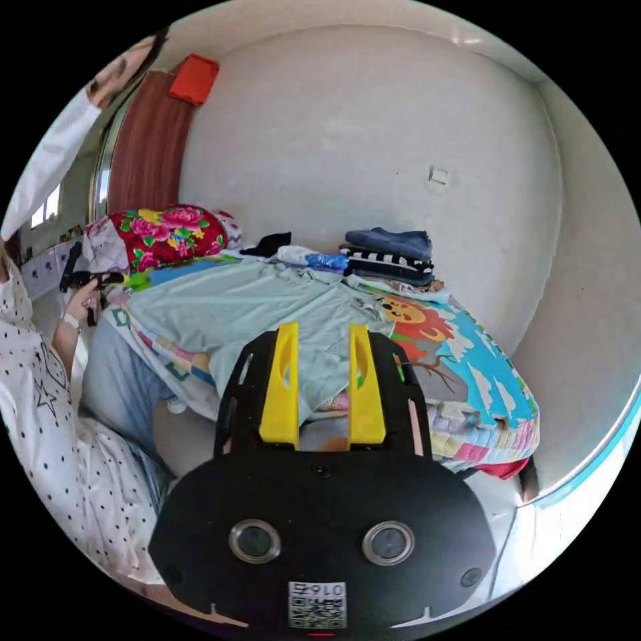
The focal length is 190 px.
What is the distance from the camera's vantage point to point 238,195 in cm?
115.7

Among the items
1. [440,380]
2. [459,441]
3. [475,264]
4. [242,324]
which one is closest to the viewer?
[459,441]

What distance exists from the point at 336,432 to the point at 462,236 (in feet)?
4.305

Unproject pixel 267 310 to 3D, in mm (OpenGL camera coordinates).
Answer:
(-147, 39, -477)

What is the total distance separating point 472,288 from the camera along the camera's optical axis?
3.426 ft

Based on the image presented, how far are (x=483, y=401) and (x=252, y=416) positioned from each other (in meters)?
0.418

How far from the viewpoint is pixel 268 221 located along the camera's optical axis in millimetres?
1209

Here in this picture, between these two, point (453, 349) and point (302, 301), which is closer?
point (453, 349)

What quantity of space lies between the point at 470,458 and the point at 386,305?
52.6cm

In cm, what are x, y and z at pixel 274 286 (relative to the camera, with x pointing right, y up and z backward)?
(-17.9, 14.0, -65.4)

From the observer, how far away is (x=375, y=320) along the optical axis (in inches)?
19.83

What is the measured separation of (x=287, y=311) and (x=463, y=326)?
620mm

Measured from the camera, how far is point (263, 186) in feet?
3.578

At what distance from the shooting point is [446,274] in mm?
1063

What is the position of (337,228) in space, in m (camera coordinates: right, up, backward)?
(0.090, 0.631, -1.128)

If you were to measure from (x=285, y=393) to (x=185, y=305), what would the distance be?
1.768 feet

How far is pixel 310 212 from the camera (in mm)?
1119

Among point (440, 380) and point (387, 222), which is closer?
point (440, 380)

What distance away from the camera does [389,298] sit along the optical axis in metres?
0.734

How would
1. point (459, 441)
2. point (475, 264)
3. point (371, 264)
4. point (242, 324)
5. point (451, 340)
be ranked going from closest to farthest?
point (459, 441) < point (242, 324) < point (451, 340) < point (371, 264) < point (475, 264)

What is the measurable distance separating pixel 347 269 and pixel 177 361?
794mm

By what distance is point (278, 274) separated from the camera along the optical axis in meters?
0.788

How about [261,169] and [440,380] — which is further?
[261,169]
